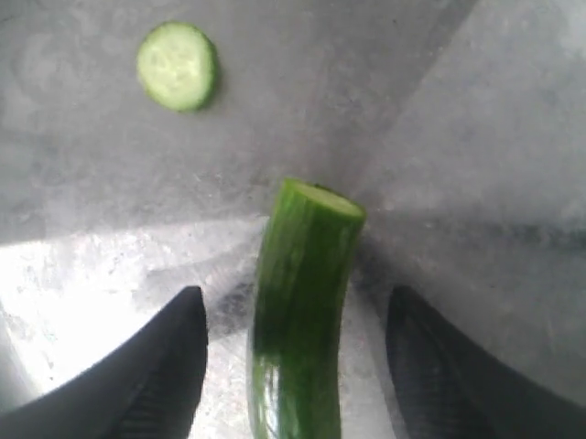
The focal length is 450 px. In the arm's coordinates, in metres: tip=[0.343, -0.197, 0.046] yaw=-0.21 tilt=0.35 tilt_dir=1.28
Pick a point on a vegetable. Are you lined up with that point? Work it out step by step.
Vegetable: at (306, 256)
Going straight down, the gripper lands at: (297, 319)
Offset right in the image ≈ 0.001 m
Offset up in the image ≈ 0.018 m
Image right, in the arm's axes = (cos(yaw), sin(yaw)) = (cos(-0.21), sin(-0.21)) = (0.978, -0.208)
Image up, in the arm's axes = (-sin(yaw), cos(yaw)) = (0.208, 0.978)
Move = offset right * image right + offset up * image up = 0.001 * (0.978, -0.208) + 0.018 * (0.208, 0.978) = (0.005, 0.017) m
New position = tip + move = (0.343, -0.197) + (0.005, 0.017) = (0.348, -0.180) m
Distance to move = sqrt(0.005^2 + 0.017^2) = 0.018 m
Lined up (within 0.02 m)? 0.018 < 0.02, so yes
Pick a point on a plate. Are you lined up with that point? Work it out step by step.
Plate: at (476, 137)
Going straight down, the gripper lands at: (297, 319)
Offset right in the image ≈ 0.054 m
Offset up in the image ≈ 0.049 m
Image right, in the arm's axes = (cos(yaw), sin(yaw)) = (cos(-0.21), sin(-0.21)) = (0.978, -0.208)
Image up, in the arm's axes = (-sin(yaw), cos(yaw)) = (0.208, 0.978)
Move = offset right * image right + offset up * image up = 0.054 * (0.978, -0.208) + 0.049 * (0.208, 0.978) = (0.063, 0.037) m
New position = tip + move = (0.343, -0.197) + (0.063, 0.037) = (0.406, -0.160) m
Distance to move = sqrt(0.063^2 + 0.037^2) = 0.073 m
Lined up (within 0.02 m)? 0.073 >= 0.02, so no
